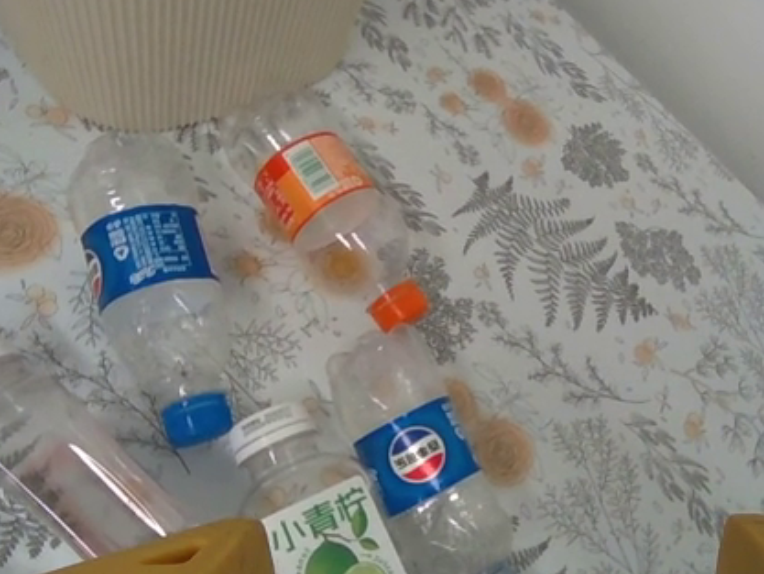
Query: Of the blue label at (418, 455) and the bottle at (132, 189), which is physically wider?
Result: the bottle
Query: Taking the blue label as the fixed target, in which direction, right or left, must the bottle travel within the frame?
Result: right
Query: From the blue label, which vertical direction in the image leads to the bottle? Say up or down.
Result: up
